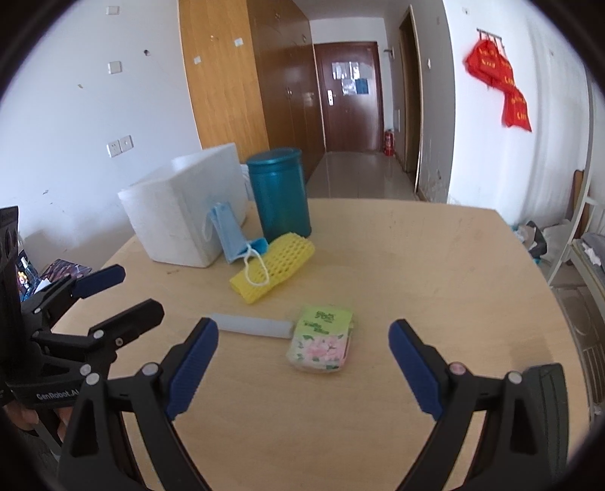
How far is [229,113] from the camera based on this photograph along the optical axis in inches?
54.11

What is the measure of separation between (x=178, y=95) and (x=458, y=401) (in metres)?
1.91

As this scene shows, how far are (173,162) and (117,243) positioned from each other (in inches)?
36.77

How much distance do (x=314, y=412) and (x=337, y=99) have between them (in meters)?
4.01

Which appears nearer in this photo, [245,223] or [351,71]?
[245,223]

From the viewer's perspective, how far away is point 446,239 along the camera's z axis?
33.5 cm

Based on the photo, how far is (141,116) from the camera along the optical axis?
0.95 meters

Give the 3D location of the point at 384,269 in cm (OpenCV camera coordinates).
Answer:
(11.1, 1.7, 30.3)

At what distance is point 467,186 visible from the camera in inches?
48.37

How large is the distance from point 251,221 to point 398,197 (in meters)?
1.99

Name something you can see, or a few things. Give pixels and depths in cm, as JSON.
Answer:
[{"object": "tissue pack", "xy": [321, 342], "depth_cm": 21.5}]

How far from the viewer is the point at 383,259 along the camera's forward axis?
318 millimetres

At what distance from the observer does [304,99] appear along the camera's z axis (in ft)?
7.60

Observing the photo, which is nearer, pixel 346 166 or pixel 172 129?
pixel 172 129

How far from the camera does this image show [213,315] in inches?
10.50

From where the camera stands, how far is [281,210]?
13.39 inches

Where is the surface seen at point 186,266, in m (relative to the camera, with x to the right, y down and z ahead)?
(-0.202, 0.016, 0.367)

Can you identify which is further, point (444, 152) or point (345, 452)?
point (444, 152)
